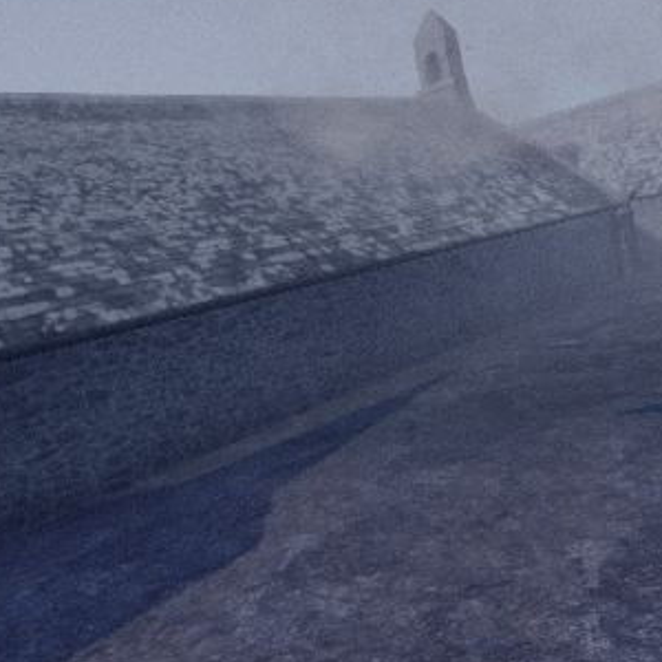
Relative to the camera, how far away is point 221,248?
15571mm

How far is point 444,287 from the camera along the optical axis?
788 inches

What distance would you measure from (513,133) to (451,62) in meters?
4.27

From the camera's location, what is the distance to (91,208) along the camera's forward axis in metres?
15.1

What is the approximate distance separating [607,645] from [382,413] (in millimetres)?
8665

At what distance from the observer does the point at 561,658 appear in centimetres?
577

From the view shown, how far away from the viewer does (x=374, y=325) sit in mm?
17704

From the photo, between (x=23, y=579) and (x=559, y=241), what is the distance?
21003 millimetres

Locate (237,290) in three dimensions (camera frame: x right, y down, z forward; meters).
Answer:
(-1.98, -0.89, 14.50)

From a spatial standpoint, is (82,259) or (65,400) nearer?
(65,400)

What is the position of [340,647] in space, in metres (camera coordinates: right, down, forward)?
(0.06, 2.76, 6.44)

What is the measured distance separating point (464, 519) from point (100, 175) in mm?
12127

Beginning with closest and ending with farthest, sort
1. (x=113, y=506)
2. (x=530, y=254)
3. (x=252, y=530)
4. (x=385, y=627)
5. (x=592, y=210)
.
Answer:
(x=385, y=627) → (x=252, y=530) → (x=113, y=506) → (x=530, y=254) → (x=592, y=210)

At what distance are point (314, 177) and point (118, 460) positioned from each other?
10906mm

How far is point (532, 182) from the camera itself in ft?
89.2

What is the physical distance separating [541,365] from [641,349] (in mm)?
2059

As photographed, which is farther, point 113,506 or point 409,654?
point 113,506

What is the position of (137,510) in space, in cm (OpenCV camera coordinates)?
(-308, 280, 1119)

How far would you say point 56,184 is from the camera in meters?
15.4

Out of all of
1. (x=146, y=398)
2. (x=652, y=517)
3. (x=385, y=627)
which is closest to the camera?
(x=385, y=627)

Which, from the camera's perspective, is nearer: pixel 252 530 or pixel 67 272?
pixel 252 530

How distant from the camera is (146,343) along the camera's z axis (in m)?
13.0

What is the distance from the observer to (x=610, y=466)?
31.0 feet
